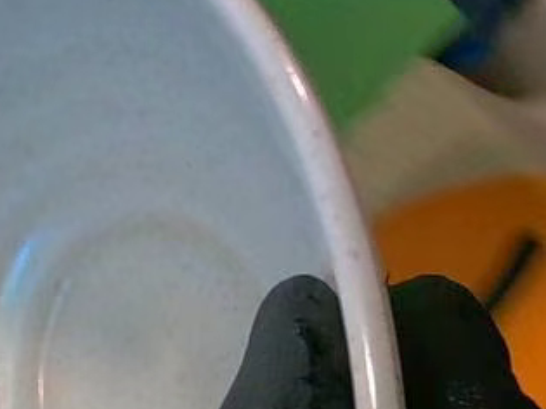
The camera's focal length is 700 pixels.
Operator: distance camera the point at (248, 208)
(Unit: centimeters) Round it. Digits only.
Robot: 11
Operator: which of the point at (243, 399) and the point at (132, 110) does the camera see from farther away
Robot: point at (132, 110)
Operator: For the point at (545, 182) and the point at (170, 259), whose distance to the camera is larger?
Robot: point at (545, 182)
